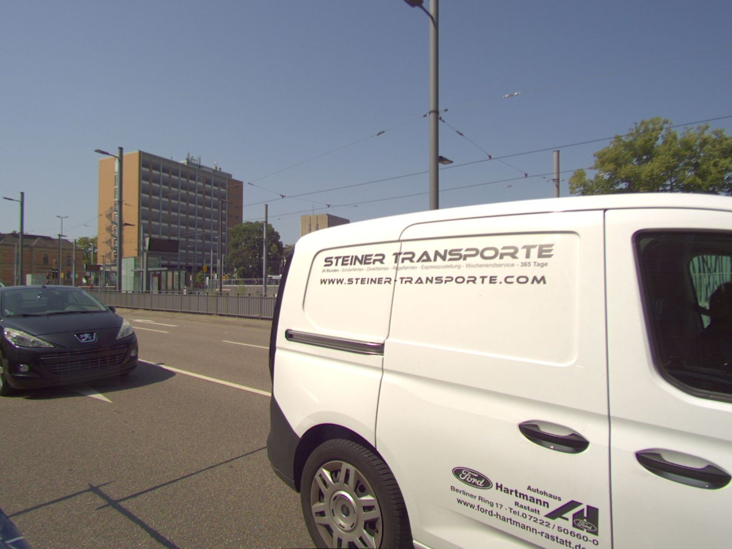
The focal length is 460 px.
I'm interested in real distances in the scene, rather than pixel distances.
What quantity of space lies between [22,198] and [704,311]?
155ft

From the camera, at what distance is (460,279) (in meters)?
1.90

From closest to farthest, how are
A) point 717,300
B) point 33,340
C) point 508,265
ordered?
1. point 717,300
2. point 508,265
3. point 33,340

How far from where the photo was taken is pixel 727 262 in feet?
4.73

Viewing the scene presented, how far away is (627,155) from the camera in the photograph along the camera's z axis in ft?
5.44

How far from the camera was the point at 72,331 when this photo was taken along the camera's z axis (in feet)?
19.0

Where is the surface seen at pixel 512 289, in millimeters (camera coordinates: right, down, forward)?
(542, 55, 1733)

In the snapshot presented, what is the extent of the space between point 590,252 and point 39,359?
608 cm

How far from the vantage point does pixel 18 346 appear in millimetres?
5585

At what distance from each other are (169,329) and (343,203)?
1441cm

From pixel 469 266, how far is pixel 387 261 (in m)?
0.48

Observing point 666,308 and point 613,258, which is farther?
point 613,258

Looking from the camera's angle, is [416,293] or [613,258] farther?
[416,293]

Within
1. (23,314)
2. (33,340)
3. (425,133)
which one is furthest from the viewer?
(23,314)

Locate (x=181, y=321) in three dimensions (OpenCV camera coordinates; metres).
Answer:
(-7.65, 1.91, 18.51)

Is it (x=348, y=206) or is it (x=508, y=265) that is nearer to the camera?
(x=508, y=265)

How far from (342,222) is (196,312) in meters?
17.9

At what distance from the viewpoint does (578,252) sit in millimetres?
1687

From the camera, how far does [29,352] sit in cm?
535

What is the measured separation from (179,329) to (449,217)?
14876mm

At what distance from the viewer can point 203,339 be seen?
1207cm

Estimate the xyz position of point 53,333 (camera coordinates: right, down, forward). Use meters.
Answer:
(-4.04, 0.75, 5.69)

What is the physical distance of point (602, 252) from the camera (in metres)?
1.64
